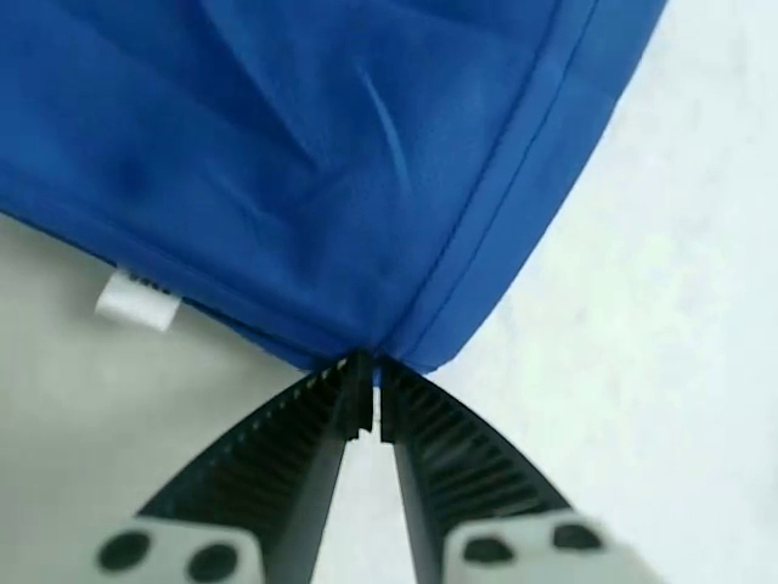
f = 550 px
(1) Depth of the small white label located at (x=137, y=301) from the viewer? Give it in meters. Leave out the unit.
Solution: 0.121
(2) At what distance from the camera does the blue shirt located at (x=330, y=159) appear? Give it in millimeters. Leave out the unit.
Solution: 128
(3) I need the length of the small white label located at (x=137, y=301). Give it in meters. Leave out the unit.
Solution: 0.016
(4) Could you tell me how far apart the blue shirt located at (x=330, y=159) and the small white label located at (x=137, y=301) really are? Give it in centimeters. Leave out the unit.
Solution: 5.3
